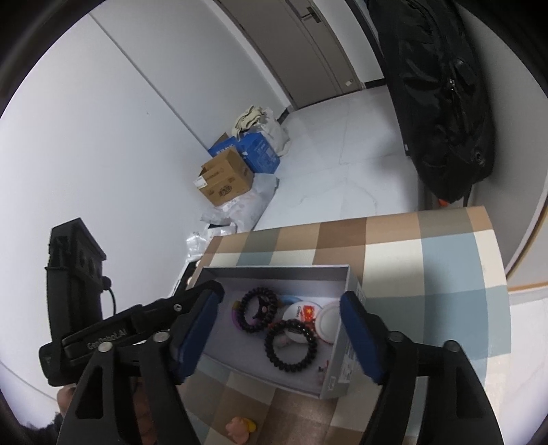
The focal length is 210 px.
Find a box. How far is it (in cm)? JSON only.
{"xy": [225, 176], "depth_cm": 106.8}
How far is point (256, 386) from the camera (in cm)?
17.9
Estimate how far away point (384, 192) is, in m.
0.809
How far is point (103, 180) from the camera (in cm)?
72.1
